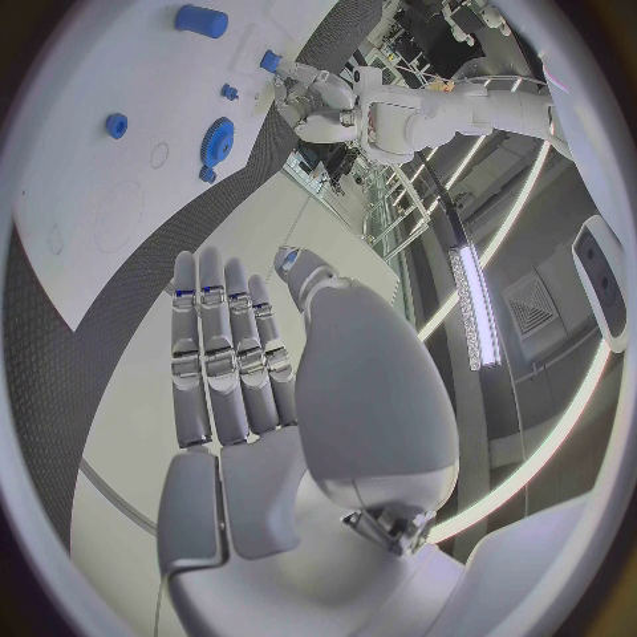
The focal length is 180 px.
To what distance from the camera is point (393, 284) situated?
4.528 feet

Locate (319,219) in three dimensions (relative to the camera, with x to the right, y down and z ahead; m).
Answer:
(0.047, -0.578, 1.245)

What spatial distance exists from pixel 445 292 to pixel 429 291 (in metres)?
0.317

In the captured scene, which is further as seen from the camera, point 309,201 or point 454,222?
point 309,201

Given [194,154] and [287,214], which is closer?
[194,154]

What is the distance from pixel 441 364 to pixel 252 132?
7.994 feet

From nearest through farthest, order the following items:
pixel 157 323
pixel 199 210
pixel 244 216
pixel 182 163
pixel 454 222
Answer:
1. pixel 182 163
2. pixel 199 210
3. pixel 454 222
4. pixel 157 323
5. pixel 244 216

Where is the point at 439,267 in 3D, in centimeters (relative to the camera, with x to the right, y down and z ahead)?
(193.9, -62.0, 230.2)

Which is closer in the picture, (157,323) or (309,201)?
(157,323)

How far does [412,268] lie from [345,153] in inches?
79.07

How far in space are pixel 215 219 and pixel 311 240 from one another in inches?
37.24

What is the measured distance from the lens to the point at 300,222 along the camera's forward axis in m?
1.245

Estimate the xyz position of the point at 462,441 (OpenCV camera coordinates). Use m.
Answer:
(1.582, 1.043, 1.337)

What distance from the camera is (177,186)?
0.173 meters

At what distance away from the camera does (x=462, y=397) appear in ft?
4.999

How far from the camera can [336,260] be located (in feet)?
4.196

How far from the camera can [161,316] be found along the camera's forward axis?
69.1 cm

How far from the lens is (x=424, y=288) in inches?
98.25

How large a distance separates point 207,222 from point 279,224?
945 millimetres

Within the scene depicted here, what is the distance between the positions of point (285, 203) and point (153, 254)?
1.165 m

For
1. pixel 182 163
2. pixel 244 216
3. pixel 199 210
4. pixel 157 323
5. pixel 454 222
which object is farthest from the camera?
pixel 244 216

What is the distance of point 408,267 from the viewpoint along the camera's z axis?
9.423 ft

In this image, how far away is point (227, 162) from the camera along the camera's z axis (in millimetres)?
262
